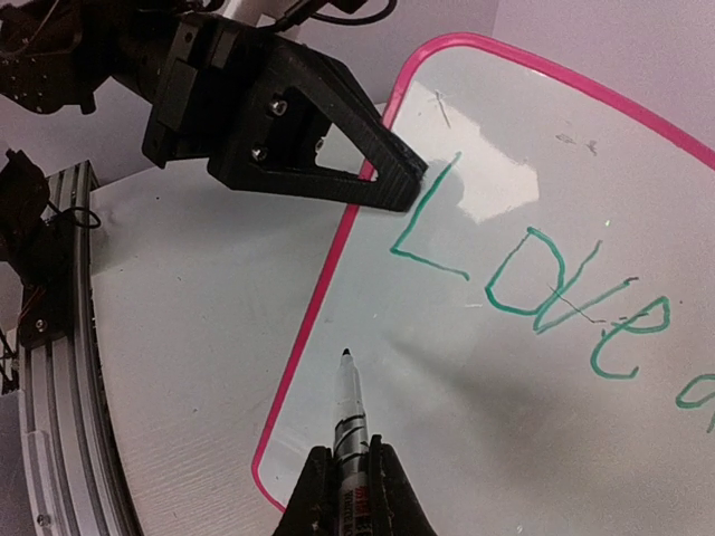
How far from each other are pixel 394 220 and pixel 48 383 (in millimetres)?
373

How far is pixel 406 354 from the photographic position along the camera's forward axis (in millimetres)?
169

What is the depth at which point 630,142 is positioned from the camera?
106 mm

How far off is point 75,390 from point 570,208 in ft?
1.34

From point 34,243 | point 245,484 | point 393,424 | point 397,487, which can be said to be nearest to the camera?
point 397,487

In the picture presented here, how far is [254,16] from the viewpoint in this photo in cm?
15.9

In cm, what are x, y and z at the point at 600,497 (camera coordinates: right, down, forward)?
(11.3, 10.1, 12.7)

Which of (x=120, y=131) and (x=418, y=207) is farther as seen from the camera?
(x=120, y=131)

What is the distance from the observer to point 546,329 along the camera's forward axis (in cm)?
13.4

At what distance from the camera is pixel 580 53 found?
19.31 inches

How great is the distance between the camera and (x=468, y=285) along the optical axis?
5.85 inches

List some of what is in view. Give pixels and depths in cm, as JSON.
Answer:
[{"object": "slim white marker", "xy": [352, 419], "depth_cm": 10.3}]

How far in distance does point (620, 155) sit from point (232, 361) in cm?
33.2

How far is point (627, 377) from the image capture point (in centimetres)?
11.8

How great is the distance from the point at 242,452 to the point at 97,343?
0.644 feet

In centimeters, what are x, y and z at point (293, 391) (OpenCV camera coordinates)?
(-3.2, 6.9, 21.2)

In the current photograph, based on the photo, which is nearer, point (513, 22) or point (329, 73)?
point (329, 73)

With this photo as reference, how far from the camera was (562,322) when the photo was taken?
0.428 feet
